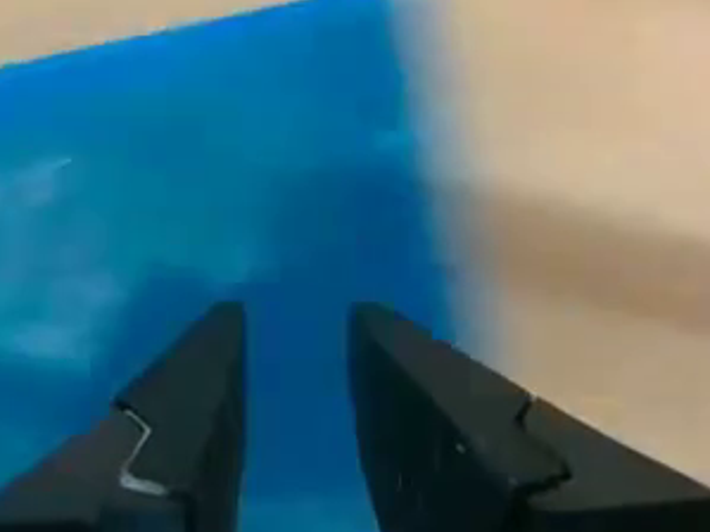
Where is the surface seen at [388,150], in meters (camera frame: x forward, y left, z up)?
(0.160, -0.006, 0.024)

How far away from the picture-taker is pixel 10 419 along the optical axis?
0.15 meters

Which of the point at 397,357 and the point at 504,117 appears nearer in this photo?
the point at 397,357

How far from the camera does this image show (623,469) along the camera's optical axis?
6.8cm

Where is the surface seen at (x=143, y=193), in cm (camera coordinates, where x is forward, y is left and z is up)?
(15.5, 4.4, 1.5)

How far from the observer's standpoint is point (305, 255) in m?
0.16

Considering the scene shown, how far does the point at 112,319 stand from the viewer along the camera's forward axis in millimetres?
155

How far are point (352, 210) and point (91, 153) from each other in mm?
55

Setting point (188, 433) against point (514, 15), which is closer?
point (188, 433)

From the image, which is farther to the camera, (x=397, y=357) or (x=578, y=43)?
(x=578, y=43)

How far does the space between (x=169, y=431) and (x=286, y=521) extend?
9.8cm

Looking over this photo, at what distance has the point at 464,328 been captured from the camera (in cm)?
16.6

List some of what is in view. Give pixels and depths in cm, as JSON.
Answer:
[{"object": "bright blue jewel case", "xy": [29, 264], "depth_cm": 15.4}]

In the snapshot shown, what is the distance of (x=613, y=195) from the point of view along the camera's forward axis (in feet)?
0.55

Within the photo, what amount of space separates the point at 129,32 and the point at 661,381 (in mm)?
134

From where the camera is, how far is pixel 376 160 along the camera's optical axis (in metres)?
0.16

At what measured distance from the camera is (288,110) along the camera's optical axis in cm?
15.8
